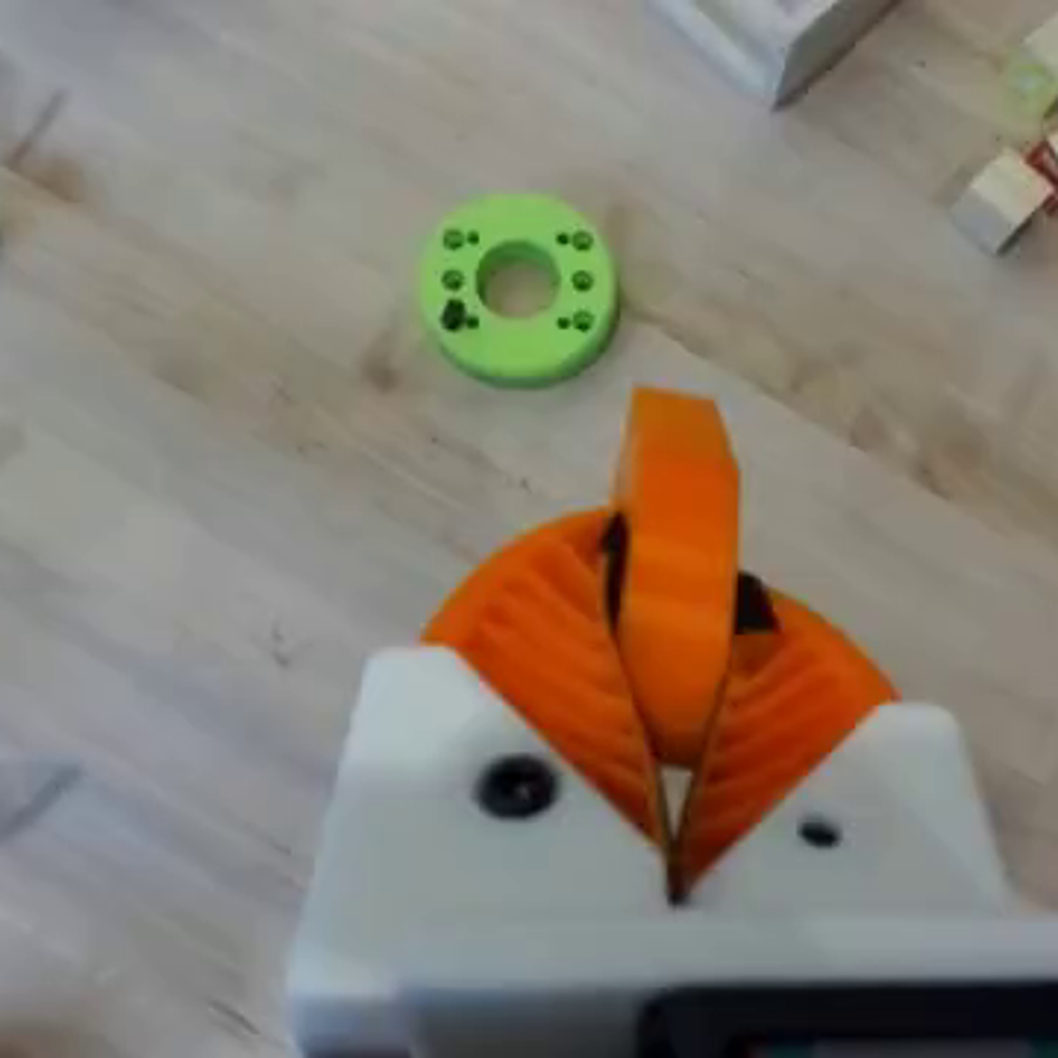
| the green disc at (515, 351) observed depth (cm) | 47.0 |
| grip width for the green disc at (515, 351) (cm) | 8.5 |
